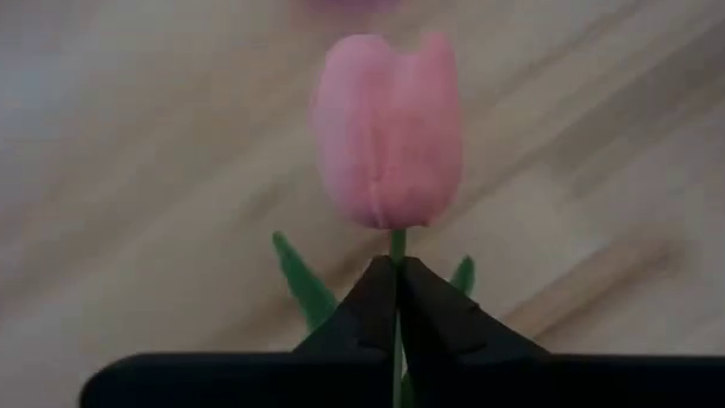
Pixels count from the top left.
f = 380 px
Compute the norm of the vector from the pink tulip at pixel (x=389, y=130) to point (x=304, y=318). 9.1 cm
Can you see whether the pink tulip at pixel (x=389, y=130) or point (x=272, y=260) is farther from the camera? point (x=272, y=260)
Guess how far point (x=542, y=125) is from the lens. 14.9 cm
